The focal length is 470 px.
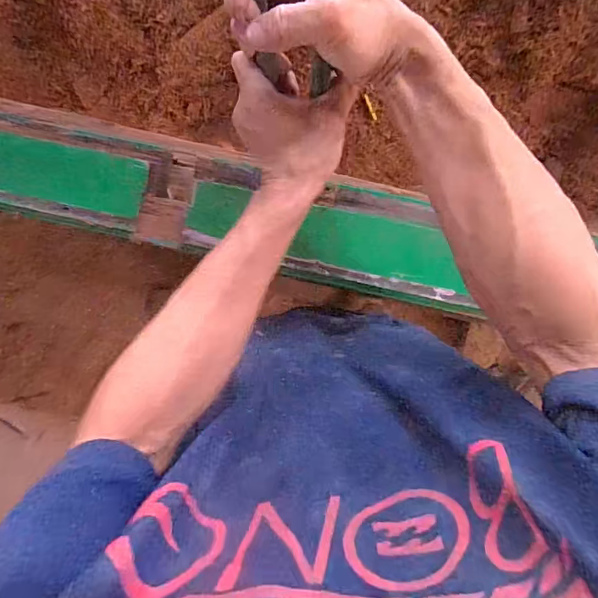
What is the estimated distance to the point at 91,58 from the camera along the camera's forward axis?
800 millimetres

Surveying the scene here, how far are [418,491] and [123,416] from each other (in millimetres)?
196

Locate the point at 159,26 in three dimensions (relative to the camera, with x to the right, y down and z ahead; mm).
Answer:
(-244, -476, 768)

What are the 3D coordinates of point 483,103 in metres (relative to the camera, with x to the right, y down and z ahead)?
(0.113, -0.120, 0.279)

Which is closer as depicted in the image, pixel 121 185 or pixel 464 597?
pixel 464 597

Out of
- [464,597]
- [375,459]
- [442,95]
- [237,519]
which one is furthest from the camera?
[375,459]

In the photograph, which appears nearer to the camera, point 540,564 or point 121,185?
point 540,564

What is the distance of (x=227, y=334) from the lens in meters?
0.35

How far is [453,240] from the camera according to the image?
1.033 feet

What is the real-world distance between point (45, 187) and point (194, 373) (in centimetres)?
31.0

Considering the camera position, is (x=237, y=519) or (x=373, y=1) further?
(x=237, y=519)

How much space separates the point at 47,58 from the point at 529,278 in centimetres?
88.8

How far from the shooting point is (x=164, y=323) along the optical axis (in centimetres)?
34.2

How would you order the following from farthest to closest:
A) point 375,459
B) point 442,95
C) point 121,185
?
point 121,185 → point 375,459 → point 442,95

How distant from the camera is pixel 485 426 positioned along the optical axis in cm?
31.9

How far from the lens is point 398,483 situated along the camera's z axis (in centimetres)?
32.4

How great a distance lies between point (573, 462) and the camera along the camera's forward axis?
0.25 m

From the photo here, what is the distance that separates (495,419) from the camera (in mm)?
318

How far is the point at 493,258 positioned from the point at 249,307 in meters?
0.17

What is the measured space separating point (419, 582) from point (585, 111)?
101.6cm

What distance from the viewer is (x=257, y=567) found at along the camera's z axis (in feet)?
0.88

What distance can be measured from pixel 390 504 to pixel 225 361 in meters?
0.14

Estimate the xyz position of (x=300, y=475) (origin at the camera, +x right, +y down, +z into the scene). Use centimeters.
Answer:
(0.0, 11.6, 33.4)
